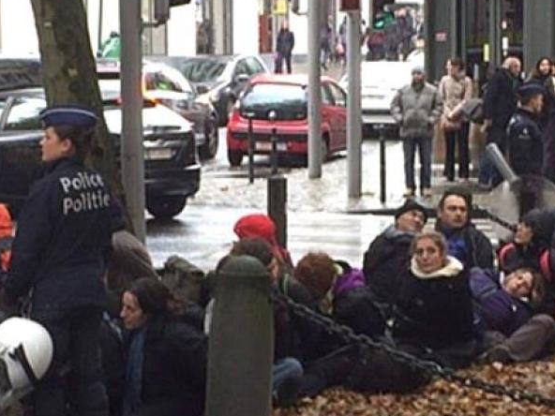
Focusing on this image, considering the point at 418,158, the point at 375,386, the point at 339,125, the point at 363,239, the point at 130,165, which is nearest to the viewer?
the point at 375,386

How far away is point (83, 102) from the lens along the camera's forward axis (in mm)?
13828

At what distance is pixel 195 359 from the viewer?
9.26 metres

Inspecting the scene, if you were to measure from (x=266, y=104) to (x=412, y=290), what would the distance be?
19.5 metres

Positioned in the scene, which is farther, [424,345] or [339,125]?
[339,125]

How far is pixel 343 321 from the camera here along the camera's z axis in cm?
1051

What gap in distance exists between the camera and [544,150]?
915 inches

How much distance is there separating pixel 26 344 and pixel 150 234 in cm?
1241

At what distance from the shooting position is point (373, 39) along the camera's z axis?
185 ft

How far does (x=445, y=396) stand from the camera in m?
10.4

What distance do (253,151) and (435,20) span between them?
349 cm

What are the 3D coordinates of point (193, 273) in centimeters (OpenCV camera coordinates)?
(-49, 38, 1056)

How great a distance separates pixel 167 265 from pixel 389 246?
1689mm

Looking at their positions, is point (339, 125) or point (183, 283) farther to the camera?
point (339, 125)

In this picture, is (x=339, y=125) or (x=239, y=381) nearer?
(x=239, y=381)

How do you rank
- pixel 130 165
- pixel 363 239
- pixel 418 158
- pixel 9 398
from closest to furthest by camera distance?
1. pixel 9 398
2. pixel 130 165
3. pixel 363 239
4. pixel 418 158

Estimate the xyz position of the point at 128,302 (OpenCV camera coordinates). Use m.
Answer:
(-0.77, 0.49, 9.34)

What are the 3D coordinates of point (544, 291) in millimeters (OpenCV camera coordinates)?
(1751, 551, 11765)

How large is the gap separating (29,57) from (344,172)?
7378 millimetres

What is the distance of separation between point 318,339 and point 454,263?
92cm

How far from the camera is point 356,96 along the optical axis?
25027 mm

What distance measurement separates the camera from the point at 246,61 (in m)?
40.5

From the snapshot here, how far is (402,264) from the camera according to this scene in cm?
1152
